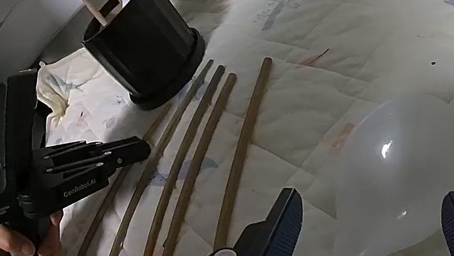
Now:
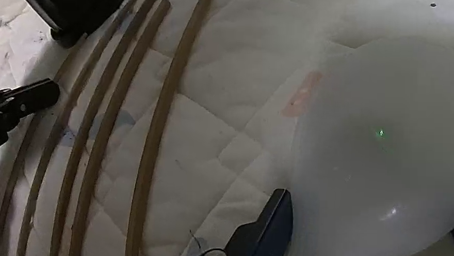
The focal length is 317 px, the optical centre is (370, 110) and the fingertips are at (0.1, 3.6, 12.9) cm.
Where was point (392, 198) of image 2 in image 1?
[403, 203]
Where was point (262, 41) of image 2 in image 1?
[311, 102]
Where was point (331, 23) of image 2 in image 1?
[359, 85]
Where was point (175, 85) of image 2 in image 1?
[248, 137]
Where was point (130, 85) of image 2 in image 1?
[211, 139]
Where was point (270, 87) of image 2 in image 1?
[319, 135]
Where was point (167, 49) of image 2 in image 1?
[239, 111]
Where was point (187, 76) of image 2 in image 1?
[256, 131]
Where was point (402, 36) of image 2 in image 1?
[411, 91]
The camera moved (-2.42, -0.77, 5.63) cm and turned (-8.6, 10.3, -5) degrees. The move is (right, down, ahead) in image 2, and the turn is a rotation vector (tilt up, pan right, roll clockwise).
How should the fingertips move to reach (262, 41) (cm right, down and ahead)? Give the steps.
In image 1: (311, 102)
Lens distortion: too large to triangulate
Estimated depth ~ 15.8 cm
Right of the camera ~ -5.7 cm
Down from the camera ~ -3.7 cm
Offset = (right, down, depth) - fingertips = (-5.7, -3.7, 15.8) - (0.1, 3.6, 12.9) = (-5.8, -7.3, 2.9) cm
Between the fingers? no
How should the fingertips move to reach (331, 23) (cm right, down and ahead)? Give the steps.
In image 1: (359, 85)
Lens distortion: too large to triangulate
Estimated depth ~ 16.1 cm
Right of the camera ~ -2.1 cm
Down from the camera ~ -4.6 cm
Offset = (right, down, depth) - fingertips = (-2.1, -4.6, 16.1) - (0.1, 3.6, 12.9) = (-2.2, -8.2, 3.2) cm
Between the fingers? no
